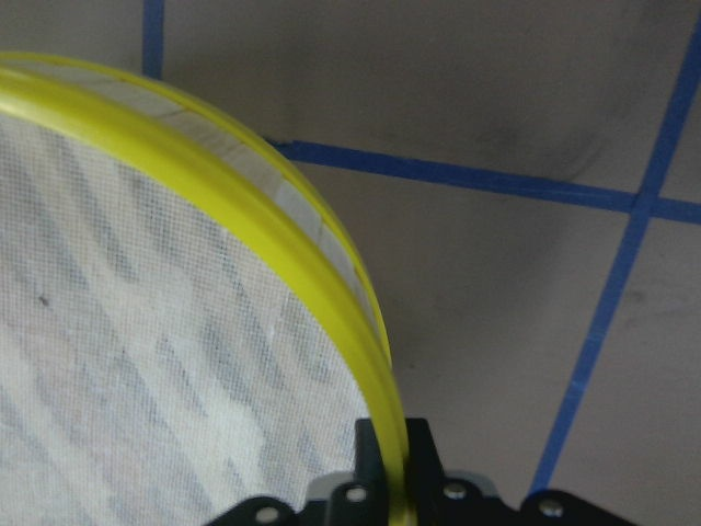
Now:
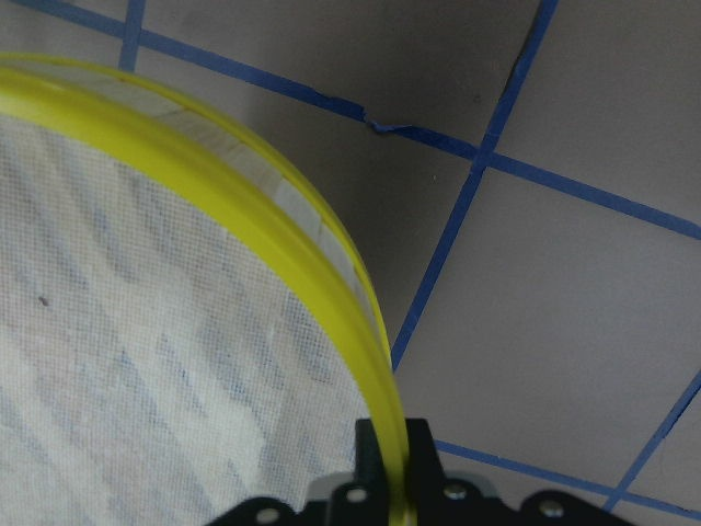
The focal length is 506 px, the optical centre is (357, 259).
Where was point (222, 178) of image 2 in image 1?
moved
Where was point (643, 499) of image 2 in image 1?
out of view
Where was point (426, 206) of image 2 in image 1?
out of view
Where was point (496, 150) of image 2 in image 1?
out of view
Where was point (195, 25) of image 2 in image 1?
out of view
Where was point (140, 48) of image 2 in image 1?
[654, 222]
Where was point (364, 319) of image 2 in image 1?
moved
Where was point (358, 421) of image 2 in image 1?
moved
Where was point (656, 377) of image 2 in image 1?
out of view
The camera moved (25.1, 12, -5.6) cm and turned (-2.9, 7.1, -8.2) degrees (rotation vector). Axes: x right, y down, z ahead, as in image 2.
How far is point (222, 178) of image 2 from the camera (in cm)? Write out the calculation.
Match in image 1: it moved, so can't triangulate
Estimated depth ≈ 10.8 cm
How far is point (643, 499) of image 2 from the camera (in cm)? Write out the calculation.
Match in image 1: out of view, so can't triangulate
Estimated depth ≈ 45.4 cm
